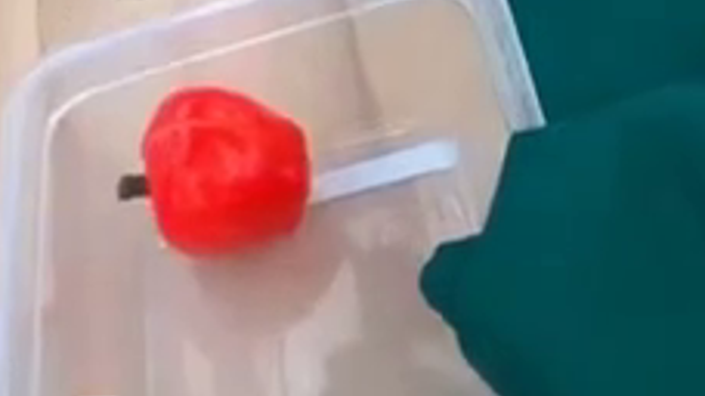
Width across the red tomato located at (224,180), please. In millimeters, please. 57 mm
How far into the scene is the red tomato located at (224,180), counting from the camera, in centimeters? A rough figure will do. 33 cm
